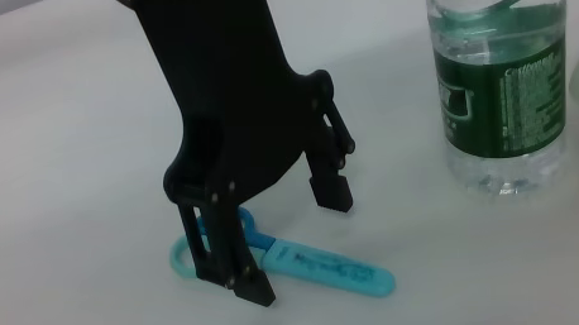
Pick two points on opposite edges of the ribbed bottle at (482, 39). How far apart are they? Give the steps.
Actual size ≈ 5.8 cm
Edges: (431, 39), (565, 39)
Size in pixels = 565 - 431 = 134 px
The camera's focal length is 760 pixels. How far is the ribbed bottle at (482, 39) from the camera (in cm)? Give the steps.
Distance = focal length * actual size / size in pixels = 760 * 5.8 / 134 = 32.9 cm
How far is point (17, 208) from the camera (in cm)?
47.1
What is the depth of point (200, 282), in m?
0.387
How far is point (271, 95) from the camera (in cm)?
30.0
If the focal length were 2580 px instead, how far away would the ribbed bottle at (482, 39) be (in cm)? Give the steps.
Distance = focal length * actual size / size in pixels = 2580 * 5.8 / 134 = 111.7 cm
